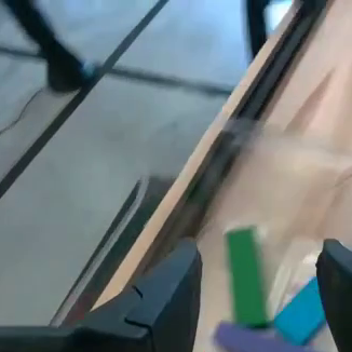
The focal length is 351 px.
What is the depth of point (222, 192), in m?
0.318
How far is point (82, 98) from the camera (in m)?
1.820
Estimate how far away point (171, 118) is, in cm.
163.5
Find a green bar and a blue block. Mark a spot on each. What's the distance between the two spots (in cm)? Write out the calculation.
Green bar: pixel (244, 283), depth ~ 24.9 cm
Blue block: pixel (300, 309), depth ~ 23.2 cm
Offset across the image ~ 3.9 cm
Depth offset = 24.9 - 23.2 = 1.7 cm
Total distance = sqrt(offset across the image**2 + depth offset**2) = sqrt(3.9**2 + 1.7**2) = 4.3 cm
